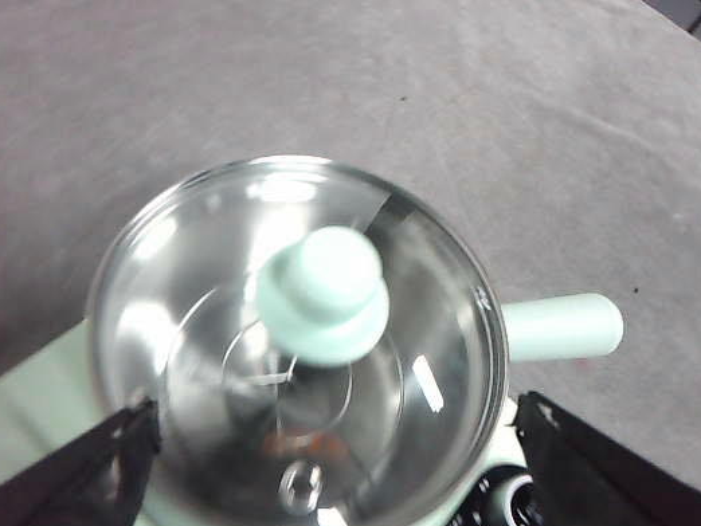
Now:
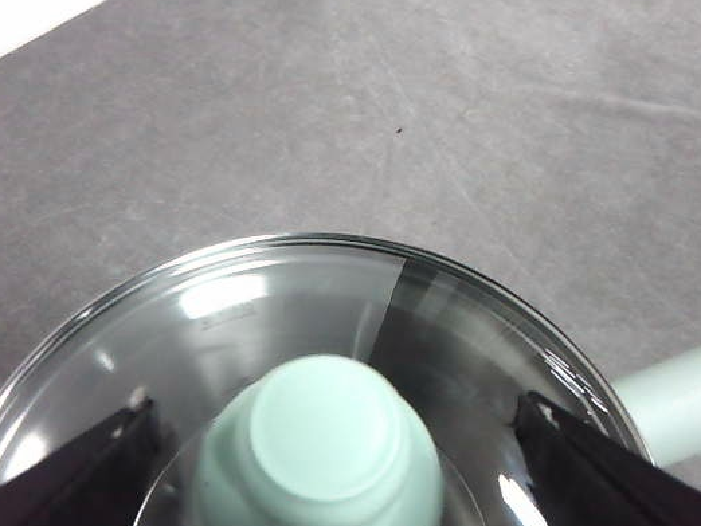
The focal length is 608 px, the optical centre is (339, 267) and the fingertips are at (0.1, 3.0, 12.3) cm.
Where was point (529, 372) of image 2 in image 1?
[450, 284]
